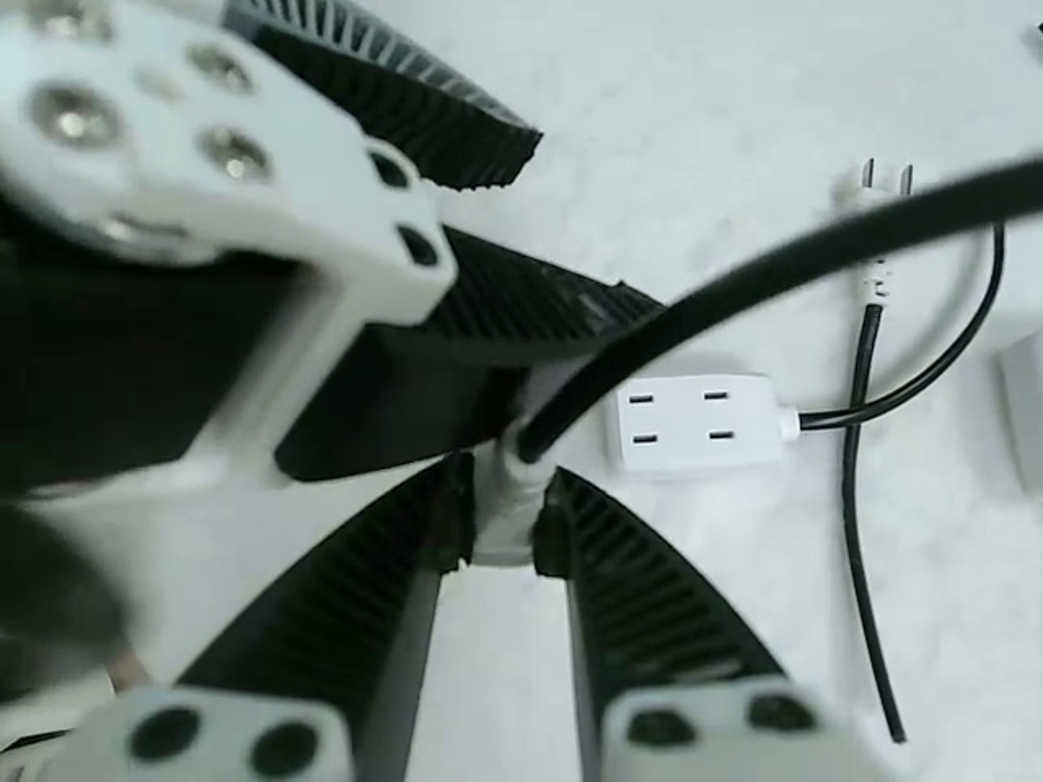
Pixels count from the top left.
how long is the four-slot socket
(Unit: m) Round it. Around 0.06 m, longest side.
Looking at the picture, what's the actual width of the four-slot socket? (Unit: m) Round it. About 0.03 m.
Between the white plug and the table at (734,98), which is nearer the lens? Closer: the white plug
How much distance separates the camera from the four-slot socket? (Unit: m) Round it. 0.22 m from the camera.
